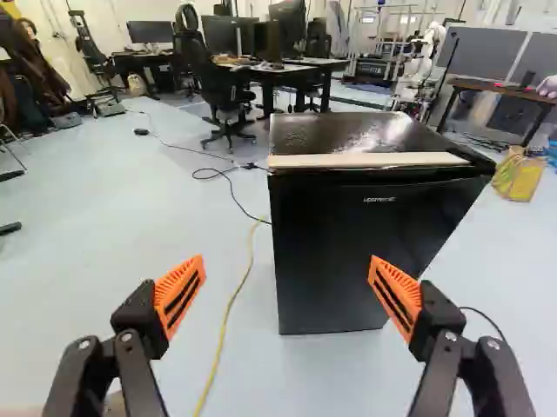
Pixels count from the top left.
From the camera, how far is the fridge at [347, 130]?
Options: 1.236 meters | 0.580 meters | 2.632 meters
0.580 meters
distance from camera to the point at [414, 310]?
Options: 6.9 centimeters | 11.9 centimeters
11.9 centimeters
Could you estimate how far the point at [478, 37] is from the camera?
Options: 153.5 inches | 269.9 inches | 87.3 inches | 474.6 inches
87.3 inches
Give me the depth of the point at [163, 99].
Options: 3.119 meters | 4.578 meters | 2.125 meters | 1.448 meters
4.578 meters
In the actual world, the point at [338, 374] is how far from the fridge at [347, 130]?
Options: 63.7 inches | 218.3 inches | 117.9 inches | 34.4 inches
34.4 inches
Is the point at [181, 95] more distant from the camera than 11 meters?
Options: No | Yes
No
